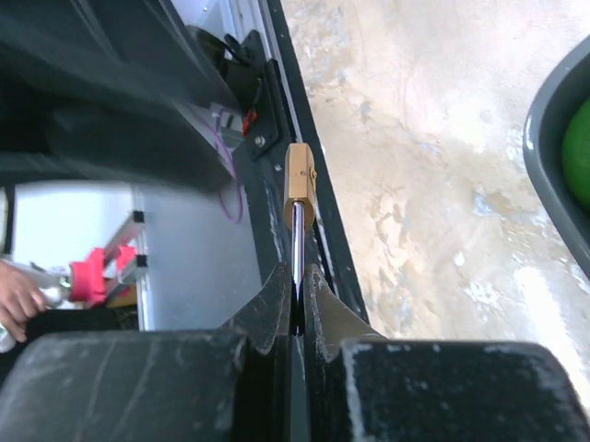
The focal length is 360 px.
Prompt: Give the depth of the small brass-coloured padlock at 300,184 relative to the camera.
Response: Maybe 138 millimetres.

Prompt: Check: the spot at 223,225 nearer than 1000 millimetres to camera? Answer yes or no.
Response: Yes

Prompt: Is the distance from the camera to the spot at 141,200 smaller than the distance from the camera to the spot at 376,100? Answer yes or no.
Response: No

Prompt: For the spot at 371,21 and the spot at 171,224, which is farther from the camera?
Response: The spot at 171,224 sits farther back.

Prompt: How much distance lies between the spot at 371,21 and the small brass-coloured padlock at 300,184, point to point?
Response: roughly 327 millimetres

